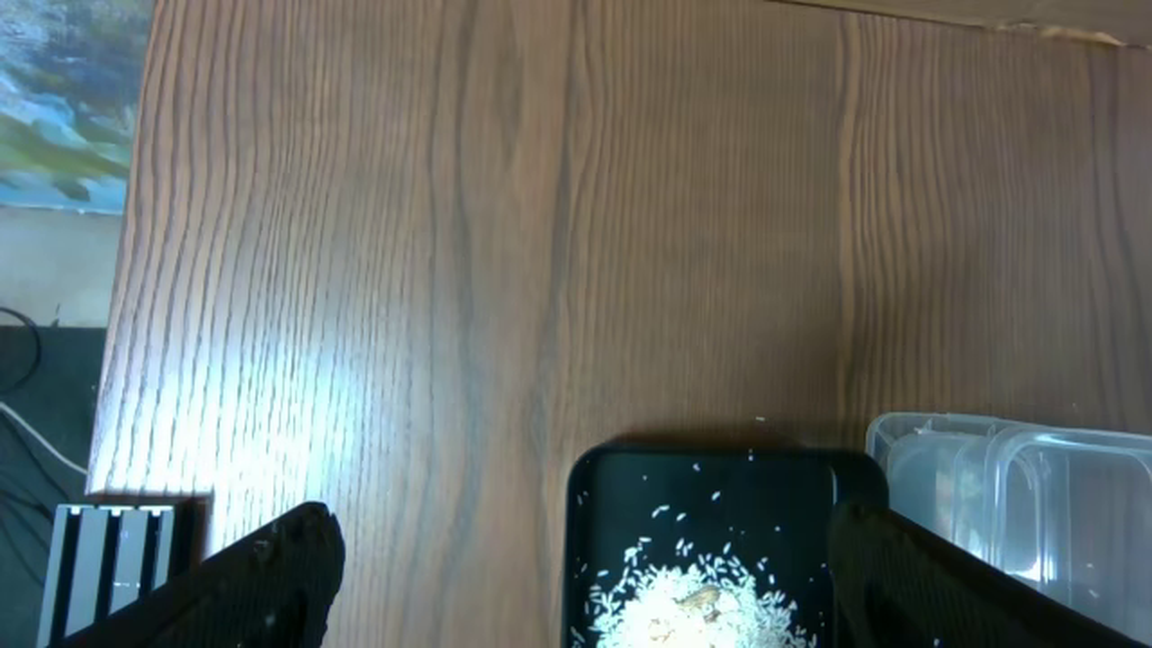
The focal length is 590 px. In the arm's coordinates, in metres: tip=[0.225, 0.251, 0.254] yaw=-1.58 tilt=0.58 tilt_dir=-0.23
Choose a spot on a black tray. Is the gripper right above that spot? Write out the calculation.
Black tray: pixel (782, 486)
Spot straight below the gripper: (516, 428)
Gap right in the picture ~ 0.168 m
Gap up in the picture ~ -0.036 m
Picture right, in the arm's axes = (cos(yaw), sin(yaw)) = (cos(-1.58), sin(-1.58)) = (-0.009, -1.000)
Picture up, in the arm's axes = (-sin(yaw), cos(yaw)) = (1.000, -0.009)
Move = gap right * picture right + gap up * picture up = 0.168 * (-0.009, -1.000) + (-0.036) * (1.000, -0.009) = (-0.038, -0.168) m
Target = tip + move = (0.225, 0.251) + (-0.038, -0.168) = (0.187, 0.083) m
Length of the move = sqrt((-0.038)**2 + (-0.168)**2) = 0.172 m
Lined up (within 0.02 m)? 0.172 >= 0.02, so no
